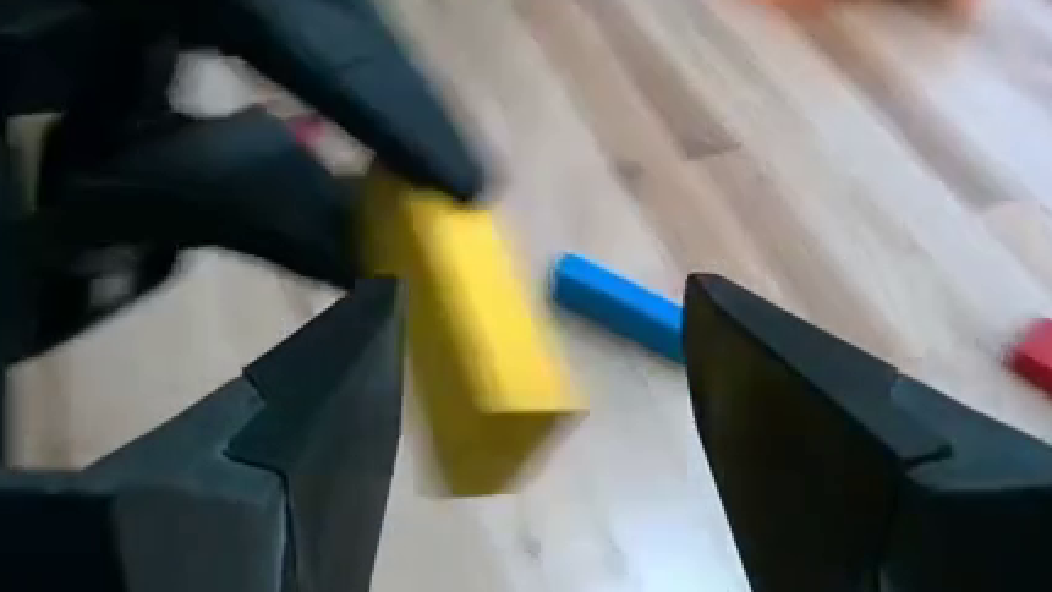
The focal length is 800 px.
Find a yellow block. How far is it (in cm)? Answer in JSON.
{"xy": [488, 365], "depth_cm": 12.1}
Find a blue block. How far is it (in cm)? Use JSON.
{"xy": [595, 294], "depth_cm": 37.4}
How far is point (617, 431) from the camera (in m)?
0.352
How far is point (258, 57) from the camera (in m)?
0.144
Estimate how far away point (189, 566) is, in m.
0.045
